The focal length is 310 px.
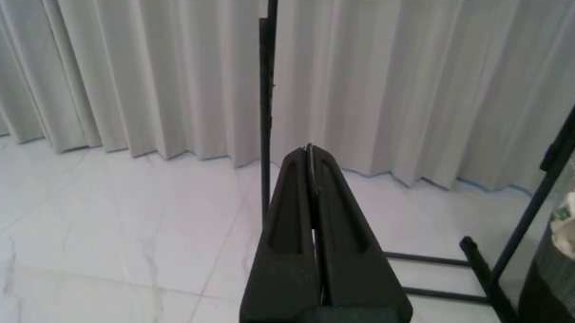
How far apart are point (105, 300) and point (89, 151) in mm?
1010

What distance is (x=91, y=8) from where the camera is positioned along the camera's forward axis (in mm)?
1296

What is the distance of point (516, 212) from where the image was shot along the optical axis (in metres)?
1.350

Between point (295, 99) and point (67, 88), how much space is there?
3.710 feet

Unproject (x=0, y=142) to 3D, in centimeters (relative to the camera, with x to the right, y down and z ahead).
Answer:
(-157.6, -10.2, 164.6)

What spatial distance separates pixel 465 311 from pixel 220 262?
76.6cm

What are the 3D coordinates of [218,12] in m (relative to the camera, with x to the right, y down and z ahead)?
(-0.285, -0.614, 1.273)

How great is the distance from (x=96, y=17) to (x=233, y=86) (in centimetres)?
65.6

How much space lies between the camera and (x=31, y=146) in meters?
1.631

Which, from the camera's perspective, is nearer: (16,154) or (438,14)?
(438,14)

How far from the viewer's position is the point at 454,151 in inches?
54.37

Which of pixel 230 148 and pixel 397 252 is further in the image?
pixel 230 148

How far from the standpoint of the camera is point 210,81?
1.429 m

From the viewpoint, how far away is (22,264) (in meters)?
0.974

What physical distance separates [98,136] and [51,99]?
266 millimetres

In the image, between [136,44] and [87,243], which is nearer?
[87,243]

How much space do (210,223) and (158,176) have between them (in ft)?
1.490

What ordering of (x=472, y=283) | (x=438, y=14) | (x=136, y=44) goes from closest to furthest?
(x=472, y=283) < (x=438, y=14) < (x=136, y=44)

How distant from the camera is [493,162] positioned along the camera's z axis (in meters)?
1.417

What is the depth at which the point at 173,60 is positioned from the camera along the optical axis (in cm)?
141.5

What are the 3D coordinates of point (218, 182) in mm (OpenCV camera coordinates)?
(-322, 101, 1440)

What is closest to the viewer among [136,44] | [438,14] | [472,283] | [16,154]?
[472,283]

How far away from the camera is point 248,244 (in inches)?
43.47
